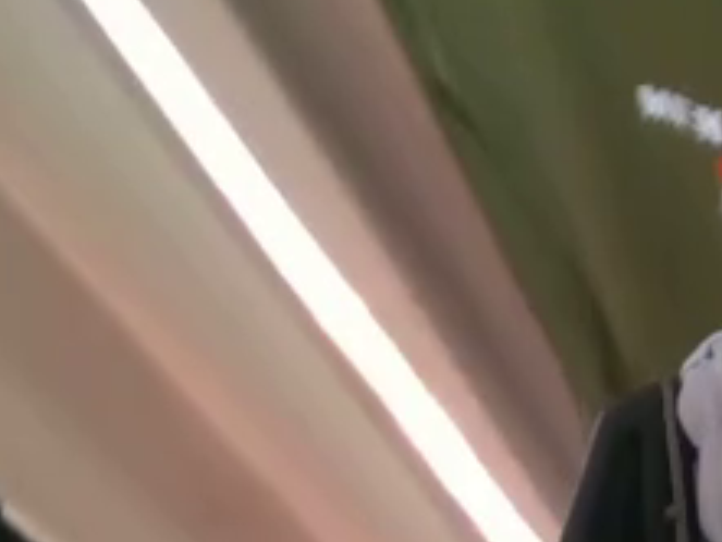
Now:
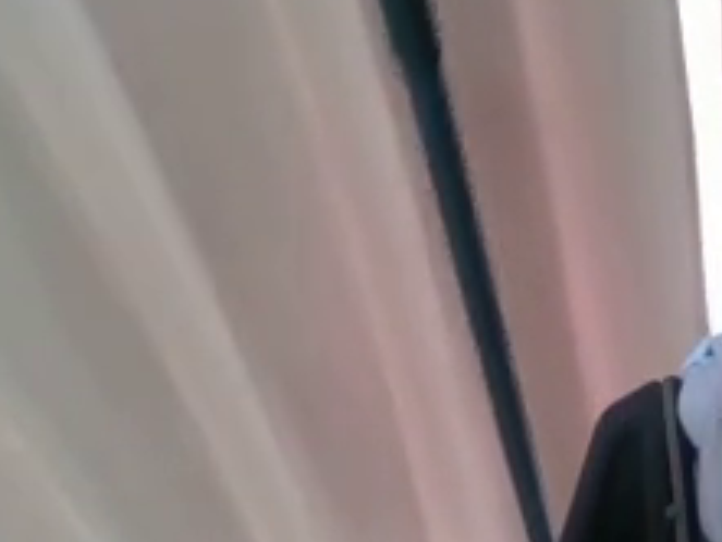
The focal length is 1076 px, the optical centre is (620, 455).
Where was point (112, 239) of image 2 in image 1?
out of view
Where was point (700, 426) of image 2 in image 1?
on the gripper
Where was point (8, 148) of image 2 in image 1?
out of view
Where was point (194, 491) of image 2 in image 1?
out of view
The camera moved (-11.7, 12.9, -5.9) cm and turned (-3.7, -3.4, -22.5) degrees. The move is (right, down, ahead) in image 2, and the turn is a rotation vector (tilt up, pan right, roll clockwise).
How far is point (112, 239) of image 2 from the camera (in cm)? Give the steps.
Same point in image 1: out of view, so can't triangulate
Depth: about 79.3 cm
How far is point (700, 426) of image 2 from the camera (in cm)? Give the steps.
Same point in image 1: it moves with the camera, so can't triangulate
Depth: about 10.0 cm
